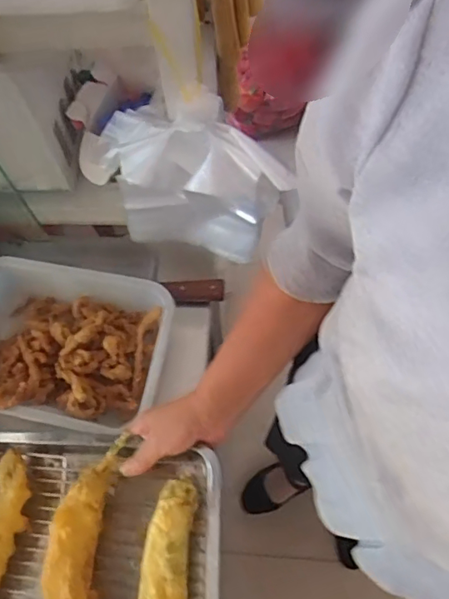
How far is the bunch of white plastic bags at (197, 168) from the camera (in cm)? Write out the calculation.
Endpoints: (117, 178), (293, 178)
Physical size ≈ 21.3 cm
Apparent size = 293 - 117 = 176 px
Focal length ≈ 520 px
Distance = focal length × physical size / apparent size = 520 × 21.3 / 176 = 62.9 cm
